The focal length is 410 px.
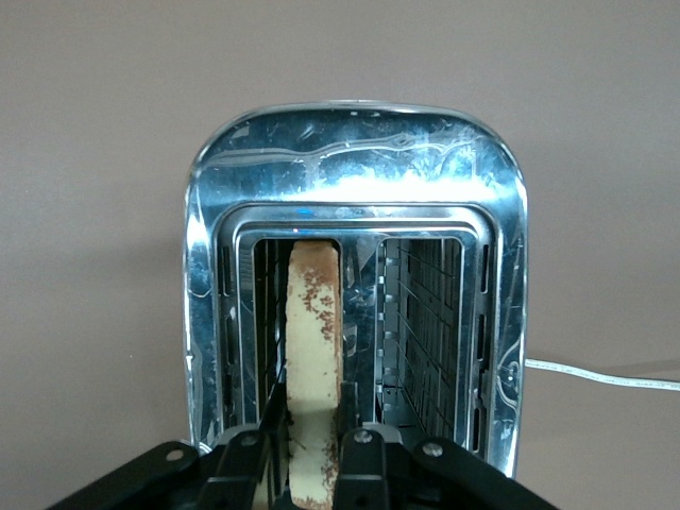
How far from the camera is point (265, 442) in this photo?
11.7 centimetres

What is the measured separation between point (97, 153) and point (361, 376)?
11.24 inches

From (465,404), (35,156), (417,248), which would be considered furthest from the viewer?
(35,156)

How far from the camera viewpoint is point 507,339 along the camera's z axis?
183 millimetres

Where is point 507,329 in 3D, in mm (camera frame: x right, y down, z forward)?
(73, 33, 182)

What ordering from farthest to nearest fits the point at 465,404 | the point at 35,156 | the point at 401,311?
the point at 35,156 → the point at 401,311 → the point at 465,404

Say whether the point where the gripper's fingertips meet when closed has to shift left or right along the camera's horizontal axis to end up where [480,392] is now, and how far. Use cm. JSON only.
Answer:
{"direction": "right", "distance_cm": 7.4}

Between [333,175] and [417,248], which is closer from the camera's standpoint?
[333,175]

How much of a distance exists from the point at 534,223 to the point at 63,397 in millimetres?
438

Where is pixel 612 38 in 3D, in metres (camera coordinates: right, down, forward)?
(0.223, -0.180, 0.337)

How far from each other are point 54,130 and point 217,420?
0.285 metres

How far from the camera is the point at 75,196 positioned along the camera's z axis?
1.089 feet

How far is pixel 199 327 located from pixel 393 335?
6.31 inches

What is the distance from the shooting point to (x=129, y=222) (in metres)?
0.337

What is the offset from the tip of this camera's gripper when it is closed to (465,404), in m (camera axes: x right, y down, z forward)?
(0.068, 0.009, 0.027)

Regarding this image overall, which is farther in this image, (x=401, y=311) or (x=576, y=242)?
(x=576, y=242)

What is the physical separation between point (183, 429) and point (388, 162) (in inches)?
12.59

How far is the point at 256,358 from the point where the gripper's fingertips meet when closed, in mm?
33

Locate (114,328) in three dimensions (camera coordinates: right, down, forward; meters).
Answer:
(-0.195, 0.062, 0.349)

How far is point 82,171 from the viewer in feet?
1.081

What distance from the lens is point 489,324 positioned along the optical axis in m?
0.184

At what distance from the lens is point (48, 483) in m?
0.365

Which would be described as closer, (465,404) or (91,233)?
(465,404)

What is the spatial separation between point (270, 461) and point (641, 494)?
0.454m

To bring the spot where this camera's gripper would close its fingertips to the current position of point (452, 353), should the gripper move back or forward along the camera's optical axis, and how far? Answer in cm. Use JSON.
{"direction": "forward", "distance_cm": 3.2}

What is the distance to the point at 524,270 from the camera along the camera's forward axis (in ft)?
0.585

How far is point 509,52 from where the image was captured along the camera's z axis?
33.4cm
